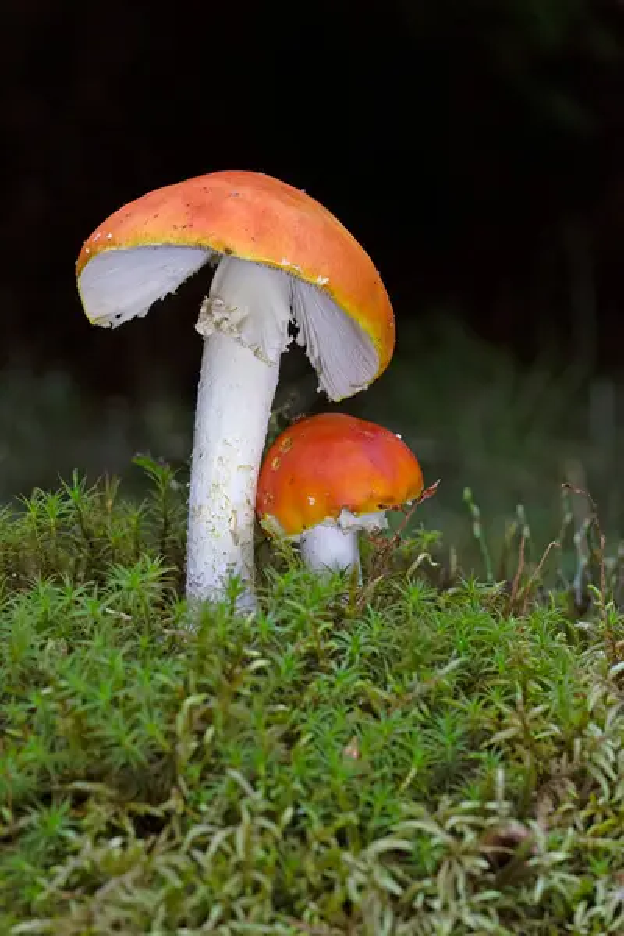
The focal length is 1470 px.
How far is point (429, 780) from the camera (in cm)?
37.7
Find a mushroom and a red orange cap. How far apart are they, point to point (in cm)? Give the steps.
Mushroom: at (242, 328), depth ≈ 45.0 cm
Red orange cap: at (242, 236), depth ≈ 40.0 cm
Difference across the image ≈ 2.0 cm
Depth difference = 45.0 - 40.0 = 5.0 cm
Total distance = √(difference across the image² + depth difference²) = √(2.0² + 5.0²) = 5.4 cm
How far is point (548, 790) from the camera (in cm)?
38.1
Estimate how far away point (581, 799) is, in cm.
38.2
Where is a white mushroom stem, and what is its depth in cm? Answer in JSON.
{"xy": [234, 423], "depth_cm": 45.6}
